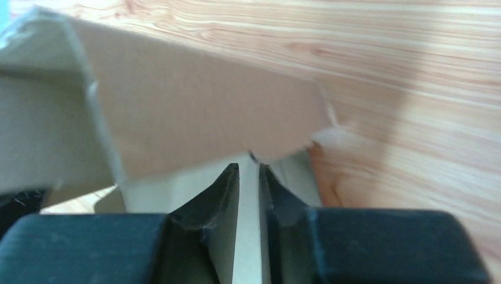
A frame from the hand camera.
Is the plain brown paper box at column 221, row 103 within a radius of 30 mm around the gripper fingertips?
no
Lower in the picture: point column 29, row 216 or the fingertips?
point column 29, row 216
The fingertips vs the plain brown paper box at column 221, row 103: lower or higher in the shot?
lower
